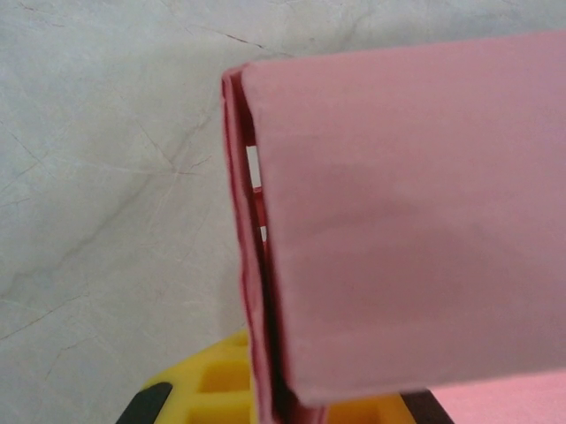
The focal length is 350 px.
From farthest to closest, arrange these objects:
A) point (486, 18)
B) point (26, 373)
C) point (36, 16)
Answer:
point (486, 18)
point (36, 16)
point (26, 373)

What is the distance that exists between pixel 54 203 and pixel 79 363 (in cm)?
6.1

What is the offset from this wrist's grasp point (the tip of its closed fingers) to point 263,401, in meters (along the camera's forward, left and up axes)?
(-0.035, 0.003, 0.004)

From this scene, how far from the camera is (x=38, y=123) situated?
5.56 inches

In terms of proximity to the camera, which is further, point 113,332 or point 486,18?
point 486,18

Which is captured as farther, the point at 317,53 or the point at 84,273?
the point at 317,53

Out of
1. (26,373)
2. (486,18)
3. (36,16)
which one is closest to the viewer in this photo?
(26,373)

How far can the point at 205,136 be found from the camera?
0.15 m

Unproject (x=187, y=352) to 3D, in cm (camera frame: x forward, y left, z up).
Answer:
(12.8, 3.3, -5.2)

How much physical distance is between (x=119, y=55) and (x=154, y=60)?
0.01m

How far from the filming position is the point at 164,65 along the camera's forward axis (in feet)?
0.50

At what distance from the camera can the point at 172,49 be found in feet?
0.51

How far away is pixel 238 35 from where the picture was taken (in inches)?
6.27

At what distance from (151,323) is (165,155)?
0.07 meters

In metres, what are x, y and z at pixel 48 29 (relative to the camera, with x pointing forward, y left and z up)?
(0.150, 0.101, 0.081)

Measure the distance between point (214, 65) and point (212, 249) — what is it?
0.08m

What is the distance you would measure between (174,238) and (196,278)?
0.059ft

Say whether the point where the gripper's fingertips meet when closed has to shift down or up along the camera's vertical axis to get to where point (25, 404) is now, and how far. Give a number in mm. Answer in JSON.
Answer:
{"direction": "down", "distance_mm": 31}

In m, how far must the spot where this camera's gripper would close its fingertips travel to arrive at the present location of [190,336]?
0.05

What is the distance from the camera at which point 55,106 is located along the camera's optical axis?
0.471 feet

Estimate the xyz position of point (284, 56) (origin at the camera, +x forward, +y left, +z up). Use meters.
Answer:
(0.158, -0.003, 0.072)

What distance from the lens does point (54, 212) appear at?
13.4cm

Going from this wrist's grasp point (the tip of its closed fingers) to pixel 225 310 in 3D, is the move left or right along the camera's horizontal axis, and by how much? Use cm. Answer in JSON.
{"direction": "left", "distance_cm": 2.1}

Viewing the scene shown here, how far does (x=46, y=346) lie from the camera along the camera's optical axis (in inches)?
4.88

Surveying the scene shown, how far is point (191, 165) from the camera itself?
0.472 ft

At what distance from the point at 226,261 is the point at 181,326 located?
0.03 meters

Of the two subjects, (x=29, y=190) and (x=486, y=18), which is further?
(x=486, y=18)
